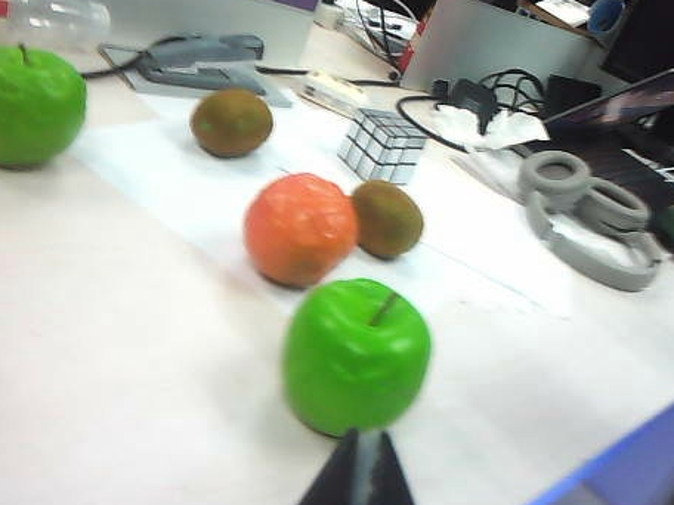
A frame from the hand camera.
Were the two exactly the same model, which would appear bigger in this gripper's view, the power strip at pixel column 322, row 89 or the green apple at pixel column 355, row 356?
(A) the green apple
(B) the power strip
A
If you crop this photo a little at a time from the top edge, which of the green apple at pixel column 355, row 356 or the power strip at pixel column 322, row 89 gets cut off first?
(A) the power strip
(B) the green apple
A
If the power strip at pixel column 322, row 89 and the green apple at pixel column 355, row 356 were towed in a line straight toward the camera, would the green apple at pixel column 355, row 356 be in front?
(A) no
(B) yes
B
